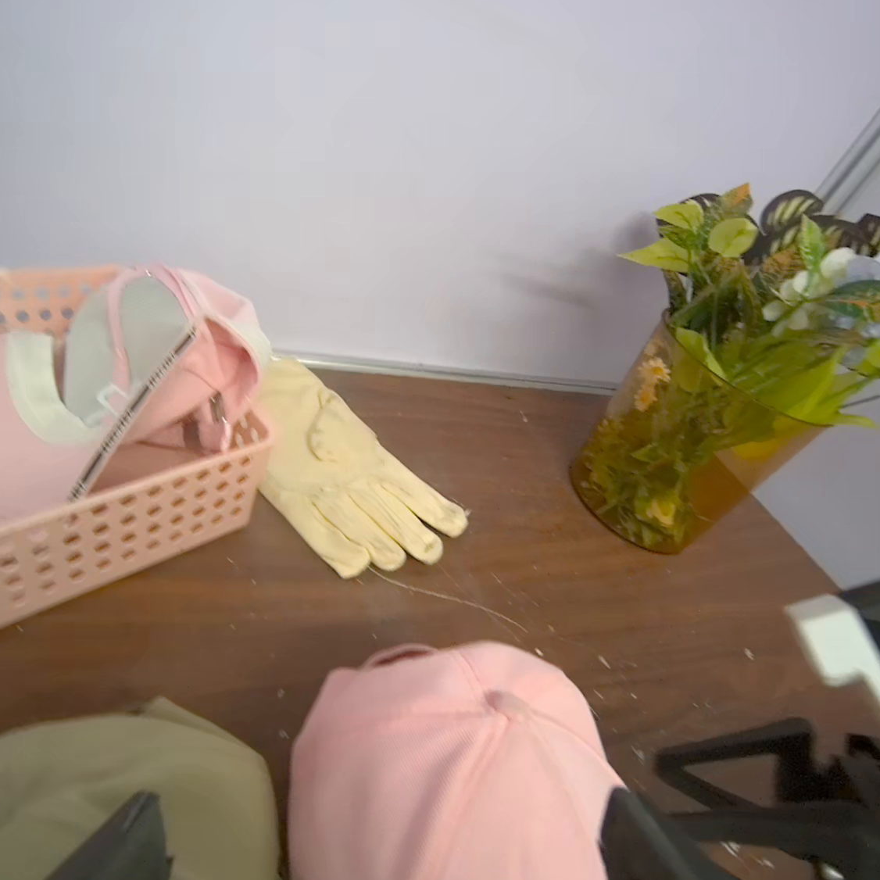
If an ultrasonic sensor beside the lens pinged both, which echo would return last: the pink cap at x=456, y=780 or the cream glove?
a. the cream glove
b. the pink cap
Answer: a.
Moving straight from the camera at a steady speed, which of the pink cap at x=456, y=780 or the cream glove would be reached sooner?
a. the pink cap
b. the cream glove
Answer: a.
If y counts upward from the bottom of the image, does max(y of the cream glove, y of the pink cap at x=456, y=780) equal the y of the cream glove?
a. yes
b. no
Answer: a.
